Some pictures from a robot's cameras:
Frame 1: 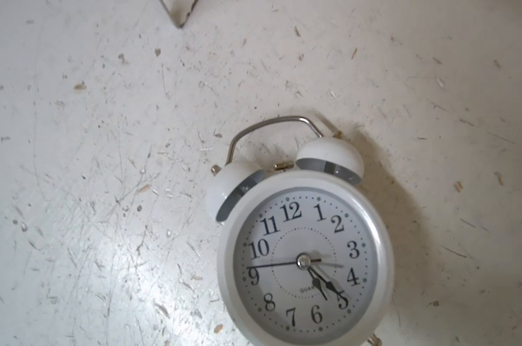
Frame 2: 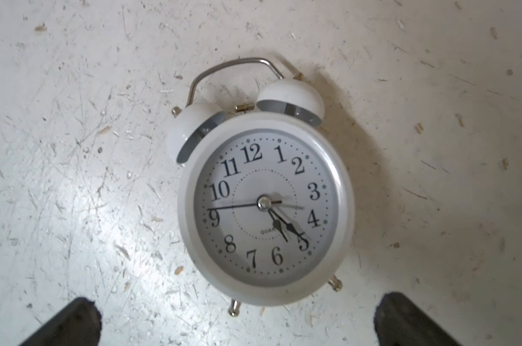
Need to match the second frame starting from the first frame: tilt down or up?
down
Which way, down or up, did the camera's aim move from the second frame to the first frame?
up
